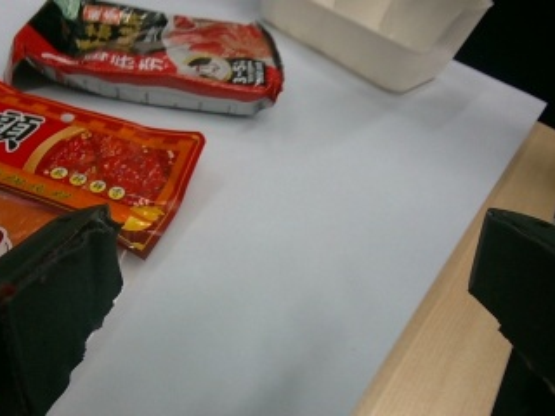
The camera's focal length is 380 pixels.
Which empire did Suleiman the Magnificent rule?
The Ottoman Empire
Find the depth of the red-and-black noodle packet at pixel 160,52.
I'd estimate 28.8 centimetres.
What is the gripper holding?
Nothing, it's open and empty
Estimate depth: the orange snack packet at pixel 21,165.
Somewhere near 19.8 centimetres.
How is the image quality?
The photo is a bit soft and grainy, with fairly dim, even lighting.
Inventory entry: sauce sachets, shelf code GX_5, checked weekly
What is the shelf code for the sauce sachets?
GX_5
Report the point-to-point distance between the point at 165,305 and the point at 148,39.
I'd say 24.3 centimetres.
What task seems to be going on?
A gripper seems to be set up to pick up or sort food packets on a table.
